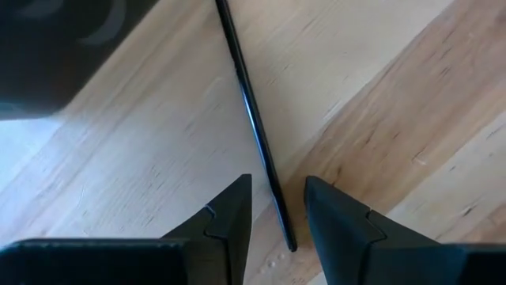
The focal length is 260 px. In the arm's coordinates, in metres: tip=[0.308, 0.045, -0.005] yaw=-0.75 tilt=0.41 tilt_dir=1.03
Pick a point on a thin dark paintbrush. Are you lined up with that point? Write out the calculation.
Thin dark paintbrush: at (254, 127)
Spot straight below the gripper: (278, 189)
Gap right in the image ≈ -0.009 m
Gap up in the image ≈ 0.026 m
Image right, in the arm's axes = (cos(yaw), sin(yaw)) = (cos(-0.75), sin(-0.75)) = (0.732, -0.682)
Image up, in the arm's axes = (-sin(yaw), cos(yaw)) = (0.682, 0.732)
Move = gap right · image right + gap up · image up = -0.009 · (0.732, -0.682) + 0.026 · (0.682, 0.732) = (0.011, 0.025) m
Goal = tip + move = (0.308, 0.045) + (0.011, 0.025) = (0.319, 0.070) m
Length of the move = √(0.011² + 0.025²) = 0.027 m
Lined up (within 0.02 m)? 0.027 ≥ 0.02, so no
